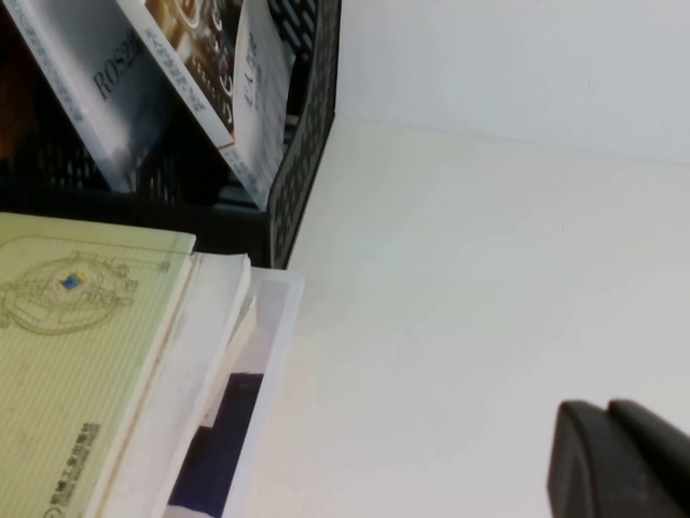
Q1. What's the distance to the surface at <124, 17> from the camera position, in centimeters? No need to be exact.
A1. About 45 centimeters.

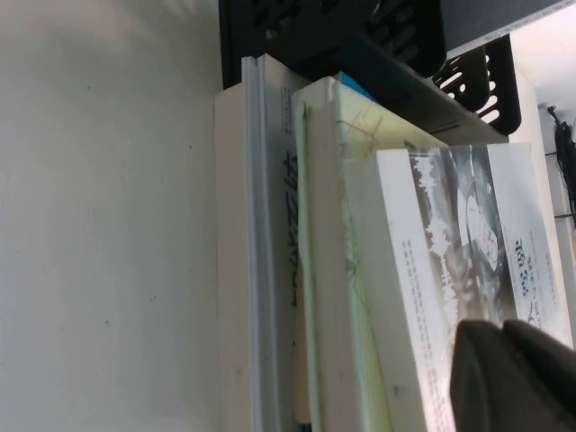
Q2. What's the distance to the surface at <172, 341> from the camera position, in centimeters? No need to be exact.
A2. About 27 centimeters.

